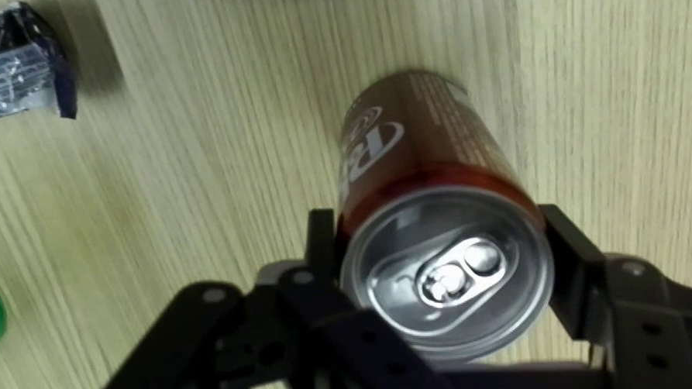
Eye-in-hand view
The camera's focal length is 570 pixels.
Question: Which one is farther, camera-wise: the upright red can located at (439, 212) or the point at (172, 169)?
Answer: the point at (172, 169)

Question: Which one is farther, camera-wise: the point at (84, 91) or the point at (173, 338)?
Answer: the point at (84, 91)

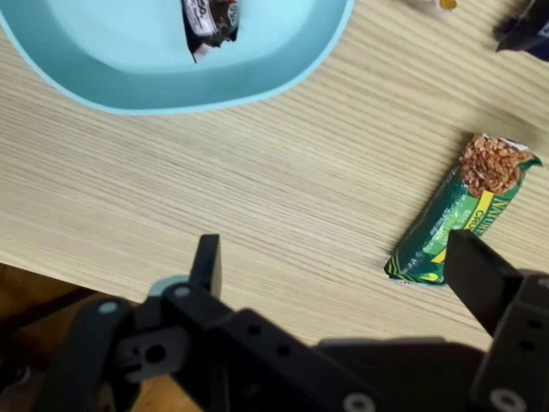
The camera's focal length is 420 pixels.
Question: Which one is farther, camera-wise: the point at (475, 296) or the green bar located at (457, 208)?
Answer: the green bar located at (457, 208)

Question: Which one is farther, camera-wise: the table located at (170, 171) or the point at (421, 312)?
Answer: the point at (421, 312)

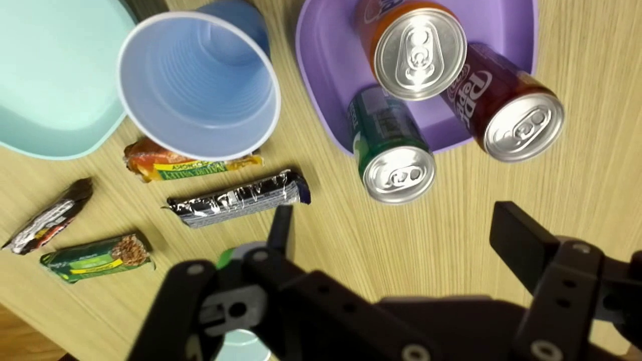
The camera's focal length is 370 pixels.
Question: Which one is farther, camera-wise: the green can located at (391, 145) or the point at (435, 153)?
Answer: the point at (435, 153)

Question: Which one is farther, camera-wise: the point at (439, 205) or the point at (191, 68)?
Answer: the point at (439, 205)

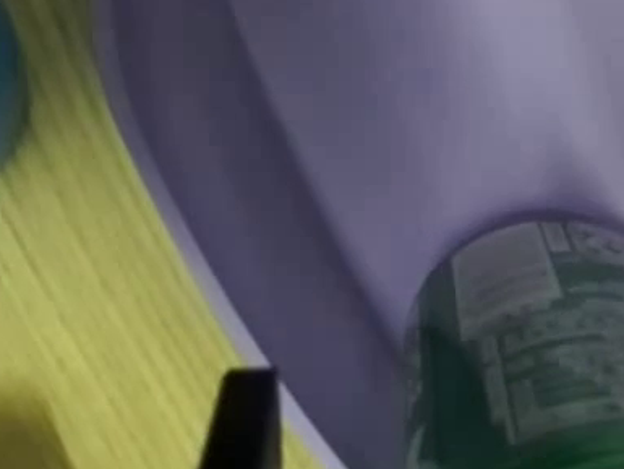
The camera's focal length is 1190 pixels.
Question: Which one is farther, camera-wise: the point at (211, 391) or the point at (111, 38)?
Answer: the point at (211, 391)

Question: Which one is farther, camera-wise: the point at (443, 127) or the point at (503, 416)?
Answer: the point at (443, 127)

